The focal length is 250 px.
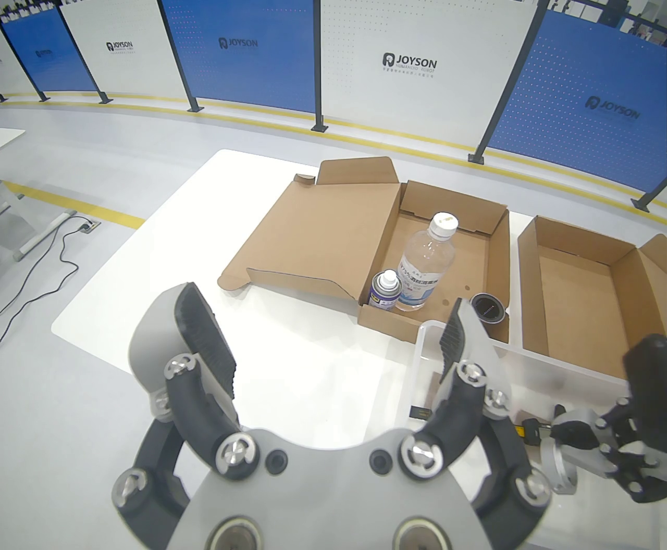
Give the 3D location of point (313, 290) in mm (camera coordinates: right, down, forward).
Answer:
(-22, 8, 382)

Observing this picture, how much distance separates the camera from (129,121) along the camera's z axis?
252.0 cm

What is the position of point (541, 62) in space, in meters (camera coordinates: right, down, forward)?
(1.427, -1.499, 1.492)

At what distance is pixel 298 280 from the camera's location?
0.375 metres

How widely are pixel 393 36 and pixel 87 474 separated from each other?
3021 mm

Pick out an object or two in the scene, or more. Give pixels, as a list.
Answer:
- water bottle (428, 259)
- bin (425, 339)

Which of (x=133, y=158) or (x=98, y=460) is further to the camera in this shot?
(x=133, y=158)

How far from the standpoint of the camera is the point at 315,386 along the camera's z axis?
36.9 centimetres

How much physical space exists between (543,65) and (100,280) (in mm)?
2615

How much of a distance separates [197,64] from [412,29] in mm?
2036

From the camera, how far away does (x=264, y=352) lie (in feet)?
1.298

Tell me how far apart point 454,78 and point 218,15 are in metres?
1.999

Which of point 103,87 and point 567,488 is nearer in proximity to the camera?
point 567,488

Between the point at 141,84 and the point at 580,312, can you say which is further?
the point at 141,84

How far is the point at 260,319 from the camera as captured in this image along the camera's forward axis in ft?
1.397

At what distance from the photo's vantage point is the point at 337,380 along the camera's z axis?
37.3 cm

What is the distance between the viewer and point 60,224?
1.662 meters

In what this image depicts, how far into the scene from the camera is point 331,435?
33.5cm
